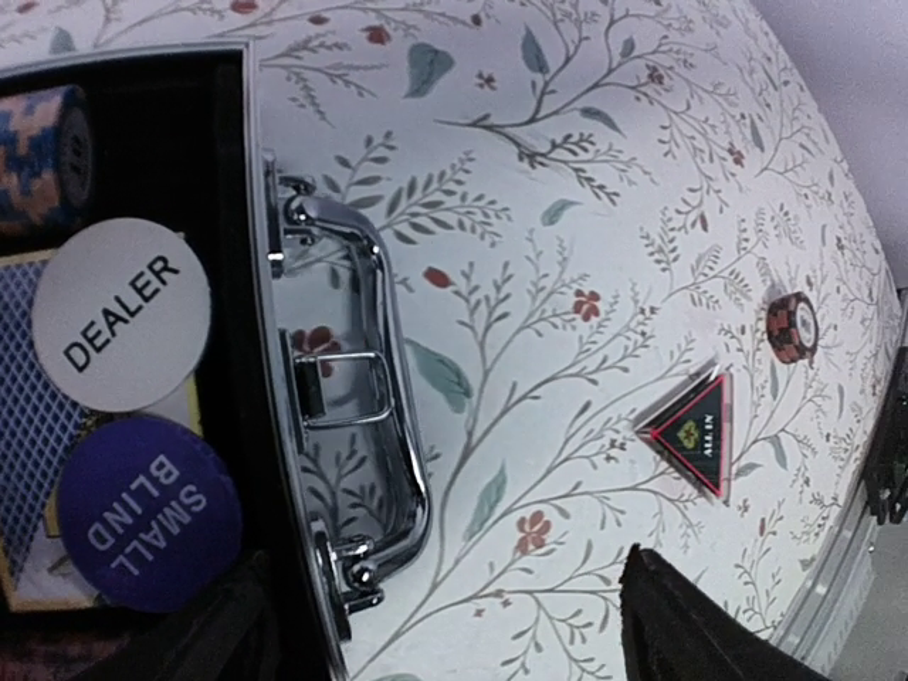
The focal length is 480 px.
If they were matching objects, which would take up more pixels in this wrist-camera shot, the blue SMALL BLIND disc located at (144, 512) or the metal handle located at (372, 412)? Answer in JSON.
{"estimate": "the blue SMALL BLIND disc"}
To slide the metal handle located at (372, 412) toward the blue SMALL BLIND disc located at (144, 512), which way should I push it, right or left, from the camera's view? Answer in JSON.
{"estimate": "left"}
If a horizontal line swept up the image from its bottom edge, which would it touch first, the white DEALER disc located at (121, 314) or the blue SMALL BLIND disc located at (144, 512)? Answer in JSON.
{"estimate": "the blue SMALL BLIND disc"}
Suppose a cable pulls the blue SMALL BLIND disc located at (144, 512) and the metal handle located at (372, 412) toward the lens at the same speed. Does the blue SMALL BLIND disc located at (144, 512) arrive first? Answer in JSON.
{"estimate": "yes"}
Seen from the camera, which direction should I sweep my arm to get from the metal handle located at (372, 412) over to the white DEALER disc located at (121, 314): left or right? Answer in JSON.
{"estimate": "left"}
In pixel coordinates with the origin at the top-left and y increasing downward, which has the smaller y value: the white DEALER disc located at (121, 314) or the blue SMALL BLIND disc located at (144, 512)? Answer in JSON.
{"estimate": "the white DEALER disc"}
